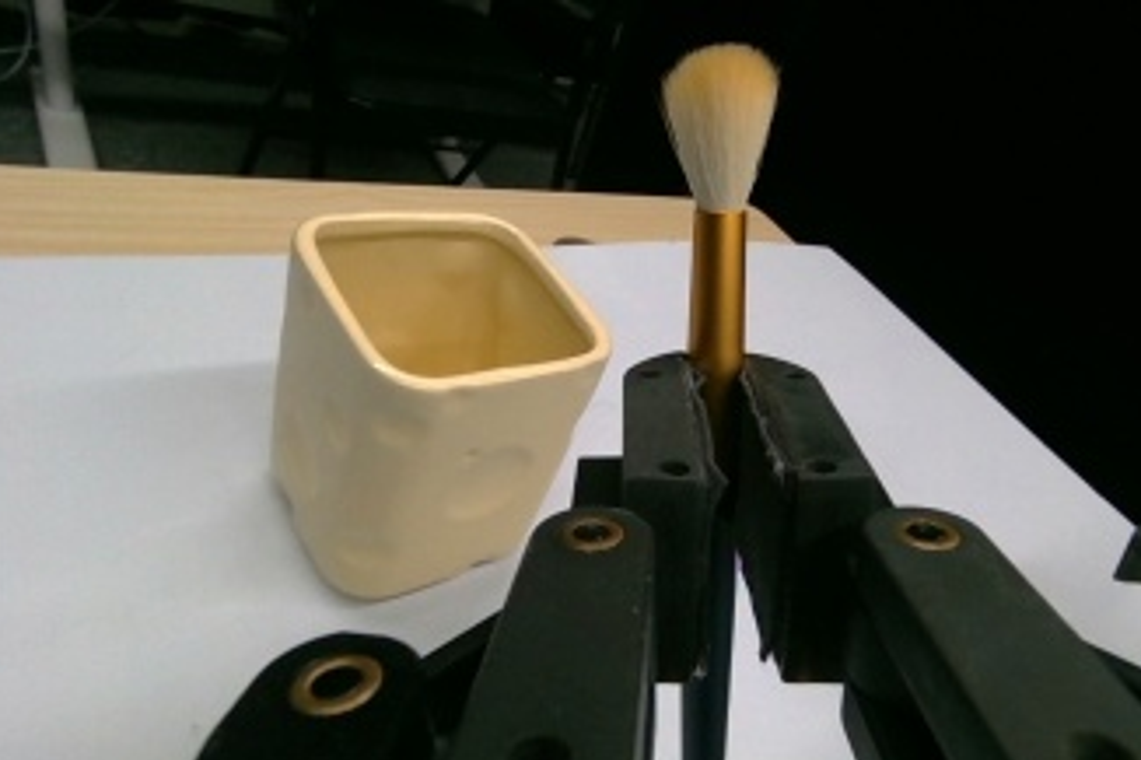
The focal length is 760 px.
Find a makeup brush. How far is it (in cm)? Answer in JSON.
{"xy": [722, 78], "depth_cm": 9.0}
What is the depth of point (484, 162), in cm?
179.4
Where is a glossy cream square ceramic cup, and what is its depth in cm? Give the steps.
Position in the image: (446, 341)
Endpoints: (442, 215), (442, 579)
Span in pixels = 579 - 215 = 364 px
Physical span: about 12.7 cm
Depth = focal length * physical span / span in pixels = 760 * 12.7 / 364 = 26.5 cm
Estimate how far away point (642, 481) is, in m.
0.08
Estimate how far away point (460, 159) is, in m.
1.76
